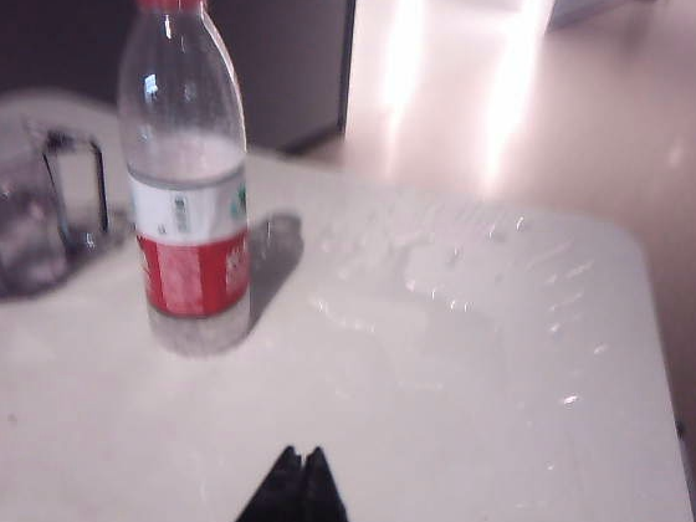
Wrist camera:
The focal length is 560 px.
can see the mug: 1
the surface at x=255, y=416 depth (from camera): 0.339 m
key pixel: Can't see any key
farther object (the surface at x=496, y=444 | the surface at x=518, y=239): The surface at x=518, y=239
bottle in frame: 1
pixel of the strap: Not visible
